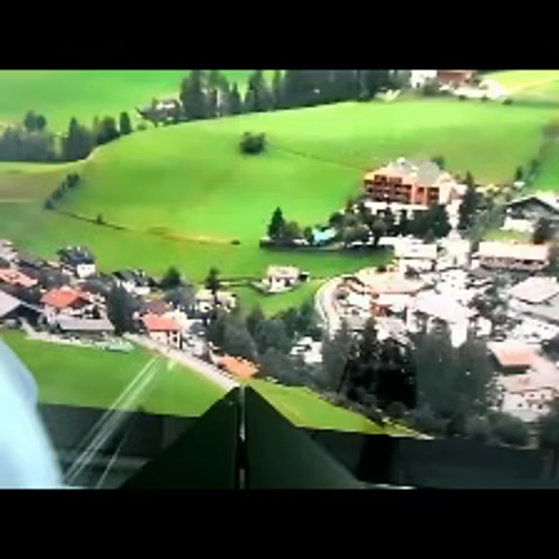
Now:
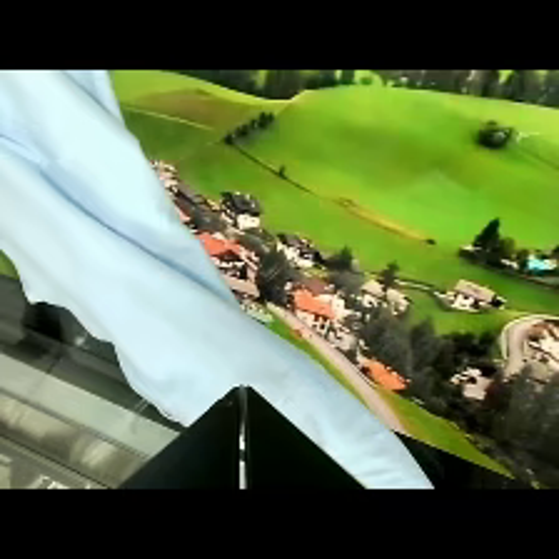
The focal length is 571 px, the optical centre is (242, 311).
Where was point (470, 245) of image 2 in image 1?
[266, 235]
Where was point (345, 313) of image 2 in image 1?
[189, 323]
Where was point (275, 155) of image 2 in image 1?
[91, 208]
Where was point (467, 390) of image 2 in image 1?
[307, 357]
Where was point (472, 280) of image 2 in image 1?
[278, 264]
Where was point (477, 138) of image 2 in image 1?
[241, 148]
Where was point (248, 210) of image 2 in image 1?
[83, 260]
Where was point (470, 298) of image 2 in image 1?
[281, 279]
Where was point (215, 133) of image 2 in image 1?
[35, 203]
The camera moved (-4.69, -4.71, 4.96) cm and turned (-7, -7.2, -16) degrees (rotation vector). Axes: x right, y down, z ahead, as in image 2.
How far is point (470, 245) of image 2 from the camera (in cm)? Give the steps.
Match in image 1: (266, 235)
Lens distortion: small
Corrected for the turn = (266, 235) rotated by (7, 7.2, 16) degrees = (370, 182)
Shift in x = 370 - 470 = -100 px
Pixels from centre = 370 - 242 = 128 px
Depth = (focal length * move right - pixels from centre * move ahead) / shift = (571 * (-4.69) - 128 * 4.96) / (-100) = (-2677.99 - 634.88) / (-100) = -3312.87 / (-100) = 33.1 cm
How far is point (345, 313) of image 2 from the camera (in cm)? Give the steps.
Match in image 1: (189, 323)
Lens distortion: small
Corrected for the turn = (189, 323) rotated by (7, 7.2, 16) degrees = (268, 249)
Shift in x = 268 - 345 = -77 px
Pixels from centre = 268 - 242 = 26 px
Depth = (focal length * move right - pixels from centre * move ahead) / shift = (571 * (-4.69) - 26 * 4.96) / (-77) = (-2677.99 - 128.96) / (-77) = -2806.95 / (-77) = 36.5 cm
